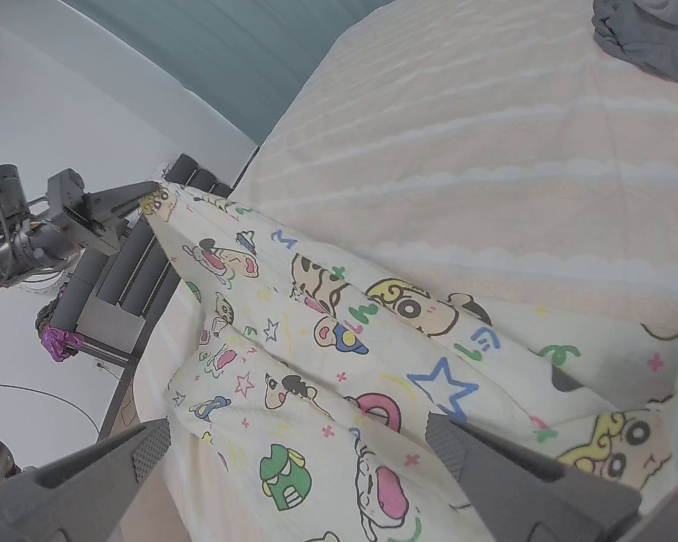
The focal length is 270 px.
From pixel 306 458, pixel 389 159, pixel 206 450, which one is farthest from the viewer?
pixel 389 159

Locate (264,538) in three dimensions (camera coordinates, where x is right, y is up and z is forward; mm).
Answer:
(-47, -198, 144)

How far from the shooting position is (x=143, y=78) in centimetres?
141.3

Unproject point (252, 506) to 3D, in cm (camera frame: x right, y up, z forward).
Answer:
(-5.7, -17.4, 15.3)

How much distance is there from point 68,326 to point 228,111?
196.4 cm

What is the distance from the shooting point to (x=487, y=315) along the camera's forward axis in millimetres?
147

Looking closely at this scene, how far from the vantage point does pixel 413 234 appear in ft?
0.734

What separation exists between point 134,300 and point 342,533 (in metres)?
1.971

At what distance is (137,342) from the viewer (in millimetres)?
1730

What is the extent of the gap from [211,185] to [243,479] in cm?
212.5

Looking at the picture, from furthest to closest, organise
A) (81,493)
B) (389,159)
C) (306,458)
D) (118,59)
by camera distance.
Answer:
(118,59), (389,159), (306,458), (81,493)

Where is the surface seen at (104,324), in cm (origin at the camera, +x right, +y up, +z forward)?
(-170.3, -38.4, 152.3)

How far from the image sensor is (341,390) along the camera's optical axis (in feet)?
0.595

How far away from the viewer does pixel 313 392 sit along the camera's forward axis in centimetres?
17.5

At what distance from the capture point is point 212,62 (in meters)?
1.451

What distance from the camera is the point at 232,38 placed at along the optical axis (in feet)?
4.176

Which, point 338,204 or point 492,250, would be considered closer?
point 492,250

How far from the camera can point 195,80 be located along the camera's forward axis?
1.593m

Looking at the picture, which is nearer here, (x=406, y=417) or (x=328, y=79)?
(x=406, y=417)

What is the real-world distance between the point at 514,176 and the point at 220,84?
2135 millimetres

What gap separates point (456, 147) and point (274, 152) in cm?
46.5

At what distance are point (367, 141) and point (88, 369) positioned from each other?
91.61 inches
